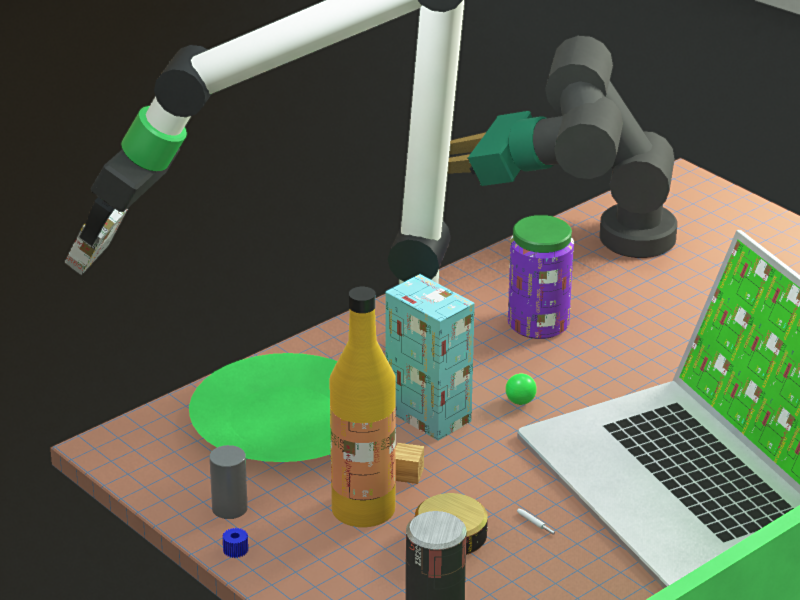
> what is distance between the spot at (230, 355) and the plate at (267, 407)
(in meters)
Roughly 1.67 m
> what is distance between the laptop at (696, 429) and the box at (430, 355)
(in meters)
Roughly 0.35 m
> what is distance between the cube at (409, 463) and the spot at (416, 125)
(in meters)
Roughly 0.41 m
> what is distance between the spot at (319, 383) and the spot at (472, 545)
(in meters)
Roughly 0.39 m
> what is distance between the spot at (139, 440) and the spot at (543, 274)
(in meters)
Roughly 0.57 m
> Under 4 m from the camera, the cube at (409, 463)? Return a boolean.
True
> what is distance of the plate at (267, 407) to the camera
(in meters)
Roughly 2.83 m
